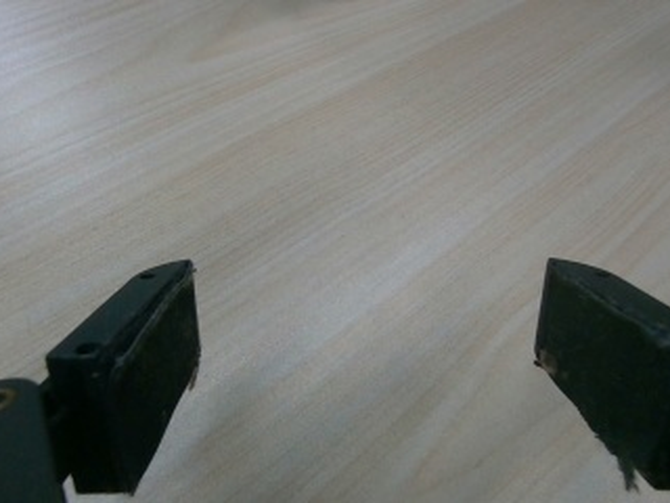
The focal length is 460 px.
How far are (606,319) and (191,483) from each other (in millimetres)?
97

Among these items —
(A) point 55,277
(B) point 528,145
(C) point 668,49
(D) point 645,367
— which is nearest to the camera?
(D) point 645,367

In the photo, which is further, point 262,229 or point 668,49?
point 668,49

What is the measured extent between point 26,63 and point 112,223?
3.73 inches

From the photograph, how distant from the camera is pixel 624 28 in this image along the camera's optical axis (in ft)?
0.756

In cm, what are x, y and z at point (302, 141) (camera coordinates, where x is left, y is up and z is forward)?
(1.2, 4.1, 17.2)

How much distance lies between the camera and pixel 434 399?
124 millimetres

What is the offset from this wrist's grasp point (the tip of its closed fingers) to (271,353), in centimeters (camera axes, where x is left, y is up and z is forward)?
(2.7, -2.1, 1.4)

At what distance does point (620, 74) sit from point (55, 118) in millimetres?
243

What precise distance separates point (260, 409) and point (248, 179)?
7.9cm

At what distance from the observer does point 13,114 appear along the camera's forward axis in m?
0.168

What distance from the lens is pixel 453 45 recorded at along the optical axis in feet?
0.694

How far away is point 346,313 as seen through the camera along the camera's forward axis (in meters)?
0.135

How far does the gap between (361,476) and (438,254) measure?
0.234ft

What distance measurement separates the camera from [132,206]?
15.0cm

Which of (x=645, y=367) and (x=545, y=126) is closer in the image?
(x=645, y=367)

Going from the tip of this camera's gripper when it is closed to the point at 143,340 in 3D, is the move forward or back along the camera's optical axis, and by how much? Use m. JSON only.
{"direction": "back", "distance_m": 0.043}

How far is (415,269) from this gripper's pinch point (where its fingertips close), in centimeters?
3.6

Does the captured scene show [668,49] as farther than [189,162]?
Yes

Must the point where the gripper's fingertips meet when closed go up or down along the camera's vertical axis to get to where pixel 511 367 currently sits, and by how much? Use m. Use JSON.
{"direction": "down", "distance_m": 0.026}

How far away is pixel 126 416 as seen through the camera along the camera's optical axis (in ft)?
0.217

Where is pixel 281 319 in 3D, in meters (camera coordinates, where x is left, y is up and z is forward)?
(0.016, -0.020, 0.133)

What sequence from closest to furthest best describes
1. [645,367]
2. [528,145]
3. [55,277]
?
[645,367]
[55,277]
[528,145]

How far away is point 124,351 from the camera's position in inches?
2.62

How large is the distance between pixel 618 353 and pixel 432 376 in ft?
0.197

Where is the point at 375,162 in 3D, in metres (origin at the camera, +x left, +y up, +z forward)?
(-0.015, 0.033, 0.168)

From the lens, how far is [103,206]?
0.489 ft
